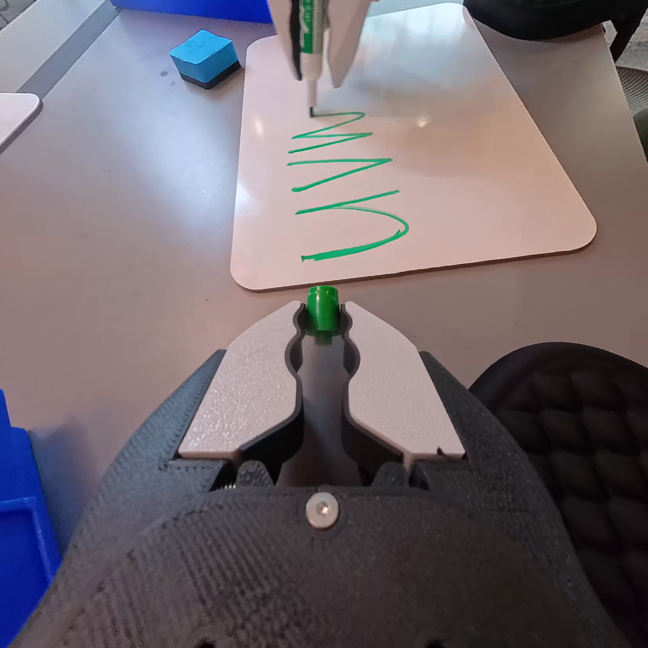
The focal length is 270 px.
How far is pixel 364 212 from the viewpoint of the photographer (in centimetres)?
19.1

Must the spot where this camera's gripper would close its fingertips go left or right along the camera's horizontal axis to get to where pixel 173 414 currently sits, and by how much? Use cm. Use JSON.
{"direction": "left", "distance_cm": 3.9}

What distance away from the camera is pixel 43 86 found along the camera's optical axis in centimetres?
31.7

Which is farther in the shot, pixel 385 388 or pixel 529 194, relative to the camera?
pixel 529 194

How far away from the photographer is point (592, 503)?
0.336 feet

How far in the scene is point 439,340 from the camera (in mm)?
151

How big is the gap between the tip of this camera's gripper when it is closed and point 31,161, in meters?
0.337

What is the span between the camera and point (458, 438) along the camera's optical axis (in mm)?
67

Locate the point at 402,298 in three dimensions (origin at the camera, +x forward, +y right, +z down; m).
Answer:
(0.163, 0.047, -0.016)

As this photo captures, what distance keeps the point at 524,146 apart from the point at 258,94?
23.7 centimetres

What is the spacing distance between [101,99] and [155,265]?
252 mm

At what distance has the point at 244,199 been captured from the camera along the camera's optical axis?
20.9 centimetres

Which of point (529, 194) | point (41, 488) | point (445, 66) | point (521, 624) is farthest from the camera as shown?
point (445, 66)

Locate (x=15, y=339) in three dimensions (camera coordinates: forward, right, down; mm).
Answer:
(182, -206, 10)

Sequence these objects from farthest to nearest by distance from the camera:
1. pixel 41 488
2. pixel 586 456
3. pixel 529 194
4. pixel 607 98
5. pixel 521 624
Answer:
1. pixel 607 98
2. pixel 529 194
3. pixel 41 488
4. pixel 586 456
5. pixel 521 624

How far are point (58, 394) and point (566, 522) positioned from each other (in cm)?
25.9

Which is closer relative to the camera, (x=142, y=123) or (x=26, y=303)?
(x=26, y=303)

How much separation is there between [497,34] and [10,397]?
485mm

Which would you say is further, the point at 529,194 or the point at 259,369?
the point at 529,194

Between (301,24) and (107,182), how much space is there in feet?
0.653

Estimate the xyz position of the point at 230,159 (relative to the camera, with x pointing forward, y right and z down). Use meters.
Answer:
(0.231, -0.080, -0.140)

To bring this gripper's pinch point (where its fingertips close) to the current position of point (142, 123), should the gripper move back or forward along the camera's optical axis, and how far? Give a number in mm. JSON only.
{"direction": "forward", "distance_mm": 121}

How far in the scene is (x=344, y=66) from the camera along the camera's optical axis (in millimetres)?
207

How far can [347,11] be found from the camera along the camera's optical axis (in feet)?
0.590

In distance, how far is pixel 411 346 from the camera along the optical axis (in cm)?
9.7

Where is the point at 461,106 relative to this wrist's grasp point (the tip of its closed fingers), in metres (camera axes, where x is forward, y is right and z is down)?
(0.078, 0.113, -0.169)

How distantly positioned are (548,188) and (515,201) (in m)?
0.025
